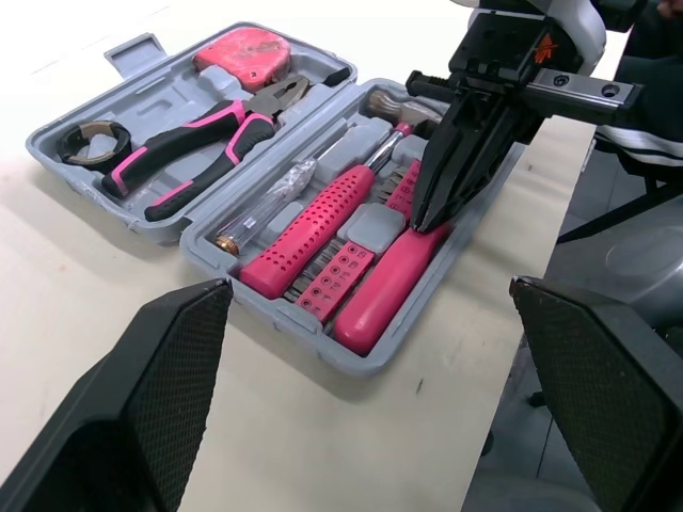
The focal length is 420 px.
<question>How far is the pliers at (x=261, y=106) from where the picture was taken?</question>
<answer>roughly 281 mm</answer>
<question>what's the real distance the tool case at (x=134, y=51) to the tape roll at (x=97, y=130)</question>
<answer>roughly 67 mm</answer>
<question>Nearer to camera: the pink tape measure at (x=243, y=51), or the tape roll at (x=97, y=130)?</question>
<answer>the tape roll</answer>
